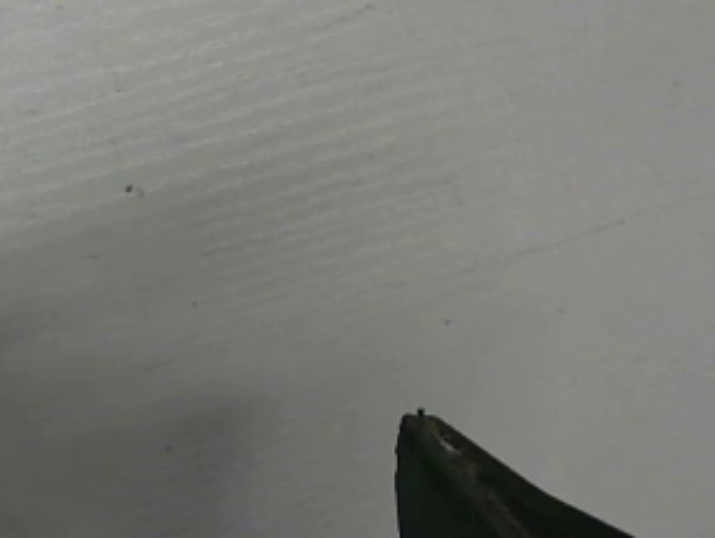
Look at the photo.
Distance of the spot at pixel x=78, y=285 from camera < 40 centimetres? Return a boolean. true
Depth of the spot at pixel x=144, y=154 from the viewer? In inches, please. 8.1 inches
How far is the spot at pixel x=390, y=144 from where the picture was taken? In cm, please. 22.1 centimetres
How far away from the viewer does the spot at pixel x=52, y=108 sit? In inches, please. 7.8 inches
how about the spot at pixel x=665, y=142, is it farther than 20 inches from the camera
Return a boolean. false
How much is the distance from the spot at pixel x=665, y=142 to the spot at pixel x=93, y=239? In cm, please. 12.9 centimetres
